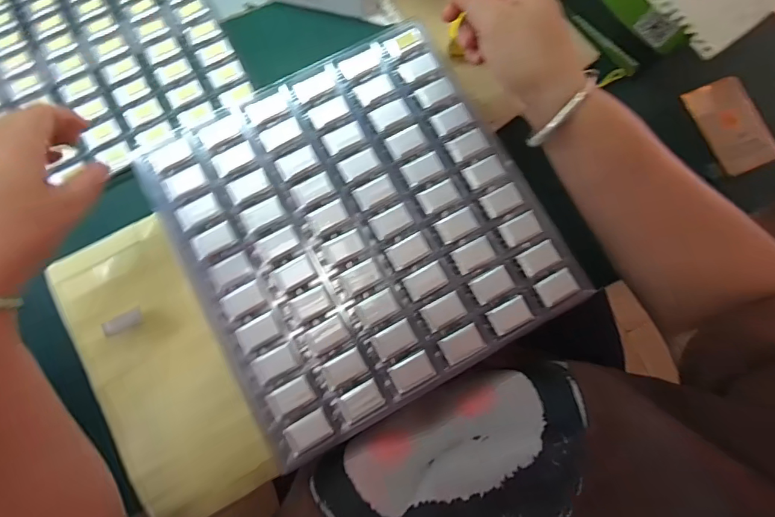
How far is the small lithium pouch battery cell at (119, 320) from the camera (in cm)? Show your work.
Opposite edges: (102, 331), (142, 313)
Physical size ≈ 3.7 cm
Size in pixels = √((142 − 102)² + (331 − 313)²) = 44 px
Focal length ≈ 440 px
Depth = focal length × physical size ÷ size in pixels = 440 × 3.7 ÷ 44 = 37.0 cm
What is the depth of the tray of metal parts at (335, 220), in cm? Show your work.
Opposite edges: (206, 318), (503, 150)
Physical size ≈ 26.7 cm
Size in pixels = √((503 − 206)² + (318 − 150)²) = 341 px
Depth = focal length × physical size ÷ size in pixels = 440 × 26.7 ÷ 341 = 34.5 cm
